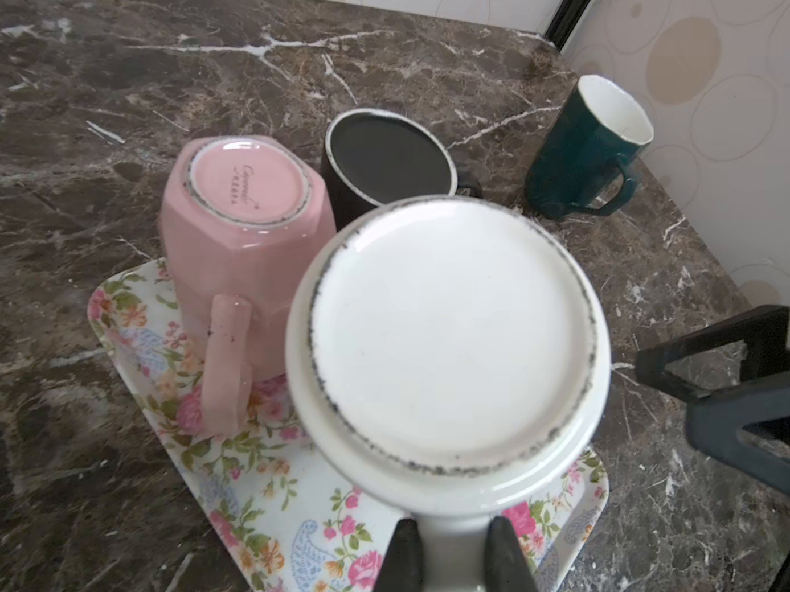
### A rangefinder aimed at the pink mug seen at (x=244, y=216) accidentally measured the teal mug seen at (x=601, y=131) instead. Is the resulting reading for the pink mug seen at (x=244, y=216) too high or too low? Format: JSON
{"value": "too high"}

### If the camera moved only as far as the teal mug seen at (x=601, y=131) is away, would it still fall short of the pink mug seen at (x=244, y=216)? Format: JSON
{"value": "no"}

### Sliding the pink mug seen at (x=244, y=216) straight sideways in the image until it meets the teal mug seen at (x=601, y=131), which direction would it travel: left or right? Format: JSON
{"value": "right"}

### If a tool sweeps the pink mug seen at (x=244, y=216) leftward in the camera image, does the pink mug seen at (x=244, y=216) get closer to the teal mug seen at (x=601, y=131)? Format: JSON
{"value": "no"}

